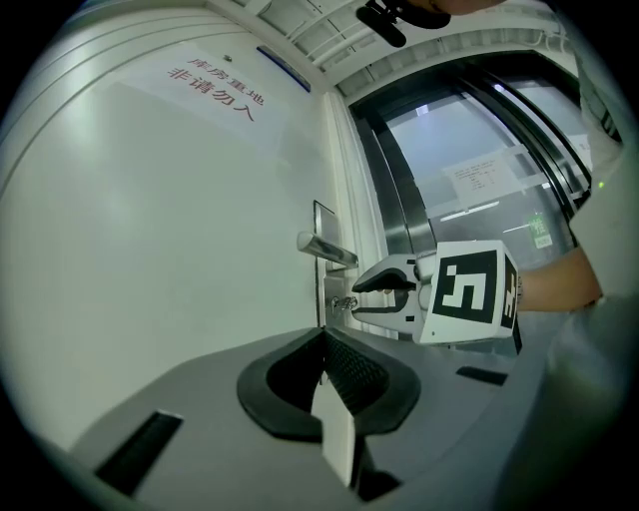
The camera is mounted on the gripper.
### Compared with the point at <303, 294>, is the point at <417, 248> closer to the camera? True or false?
False.

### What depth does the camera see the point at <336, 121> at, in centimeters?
Roughly 47cm.

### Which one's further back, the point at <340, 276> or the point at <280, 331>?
The point at <340, 276>.

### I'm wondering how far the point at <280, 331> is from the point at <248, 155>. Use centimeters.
Roughly 25cm.

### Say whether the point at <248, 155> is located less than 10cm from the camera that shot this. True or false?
False.

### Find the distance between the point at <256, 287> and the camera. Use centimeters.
Roughly 16cm.

